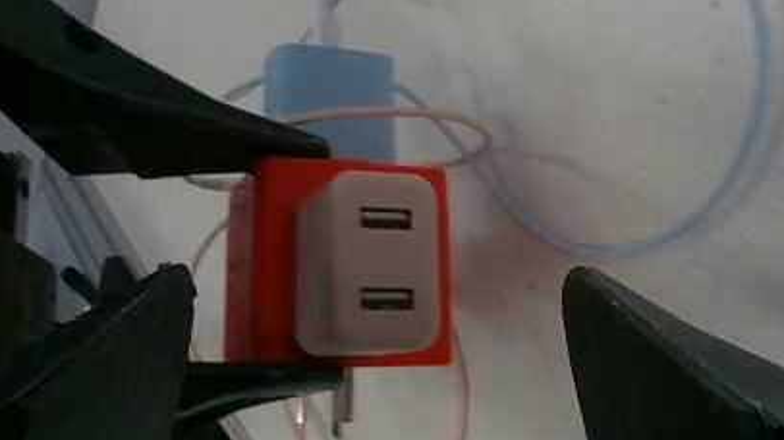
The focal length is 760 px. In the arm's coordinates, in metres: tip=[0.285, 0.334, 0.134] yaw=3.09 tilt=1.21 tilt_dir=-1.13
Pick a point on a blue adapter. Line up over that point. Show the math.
Blue adapter: pixel (331, 95)
Going straight down, the gripper lands at: (695, 275)
Offset right in the image ≈ -0.078 m
Offset up in the image ≈ 0.057 m
Image right, in the arm's axes = (cos(yaw), sin(yaw)) = (cos(3.09), sin(3.09)) = (-0.999, 0.052)
Image up, in the arm's axes = (-sin(yaw), cos(yaw)) = (-0.052, -0.999)
Move = offset right × image right + offset up × image up = -0.078 × (-0.999, 0.052) + 0.057 × (-0.052, -0.999) = (0.075, -0.061) m
Goal = tip + move = (0.285, 0.334) + (0.075, -0.061) = (0.360, 0.273) m
Length of the move = √(0.075² + (-0.061)²) = 0.097 m
Lined up before the move (within 0.02 m)? 0.097 ≥ 0.02, so no
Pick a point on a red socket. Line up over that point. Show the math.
Red socket: pixel (257, 278)
Going straight down, the gripper lands at: (695, 275)
Offset right in the image ≈ -0.061 m
Offset up in the image ≈ 0.000 m
Image right, in the arm's axes = (cos(yaw), sin(yaw)) = (cos(3.09), sin(3.09)) = (-0.999, 0.052)
Image up, in the arm's axes = (-sin(yaw), cos(yaw)) = (-0.052, -0.999)
Move = offset right × image right + offset up × image up = -0.061 × (-0.999, 0.052) + 0.000 × (-0.052, -0.999) = (0.061, -0.003) m
Goal = tip + move = (0.285, 0.334) + (0.061, -0.003) = (0.346, 0.331) m
Length of the move = √(0.061² + (-0.003)²) = 0.061 m
Lined up before the move (within 0.02 m)? 0.061 ≥ 0.02, so no
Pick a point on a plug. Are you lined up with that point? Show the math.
Plug: pixel (369, 269)
Going straight down, the gripper lands at: (695, 275)
Offset right in the image ≈ -0.015 m
Offset up in the image ≈ 0.003 m
Image right, in the arm's axes = (cos(yaw), sin(yaw)) = (cos(3.09), sin(3.09)) = (-0.999, 0.052)
Image up, in the arm's axes = (-sin(yaw), cos(yaw)) = (-0.052, -0.999)
Move = offset right × image right + offset up × image up = -0.015 × (-0.999, 0.052) + 0.003 × (-0.052, -0.999) = (0.015, -0.004) m
Goal = tip + move = (0.285, 0.334) + (0.015, -0.004) = (0.300, 0.330) m
Length of the move = √(0.015² + (-0.004)²) = 0.016 m
Lined up (within 0.02 m)? 0.016 < 0.02, so yes
